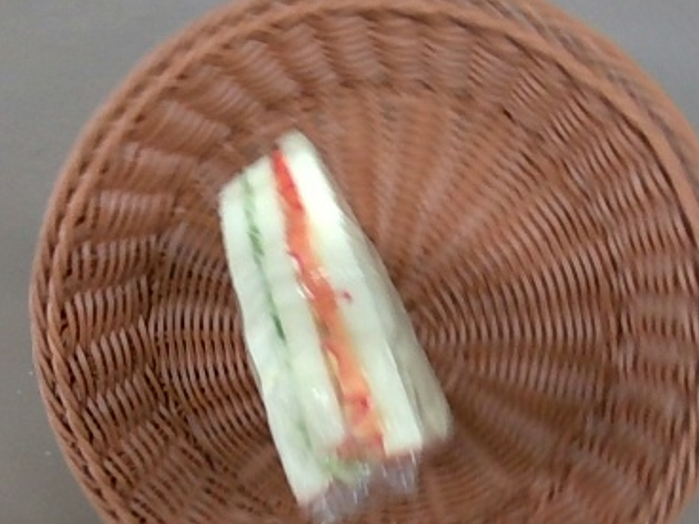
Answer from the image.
Q1. Give the pixel coordinates of the small triangular wedge sandwich. Answer "null" if you can't see it.
A1. (318, 338)

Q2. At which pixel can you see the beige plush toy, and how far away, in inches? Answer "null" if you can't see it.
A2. null

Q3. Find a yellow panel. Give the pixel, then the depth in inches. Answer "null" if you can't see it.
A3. null

Q4. From where this photo was taken, how far away is the round reddish-brown woven wicker basket at pixel (582, 314)? Report lengths in inches. Answer "null" if you can't see it.
A4. 13.2

Q5. Tell me the distance between the spot at pixel (21, 213) and the spot at pixel (549, 156). Report lengths in inches.
A5. 9.7

Q6. How far do you reckon the spot at pixel (523, 321) is from the spot at pixel (390, 371)? Report lengths in inches.
A6. 4.5

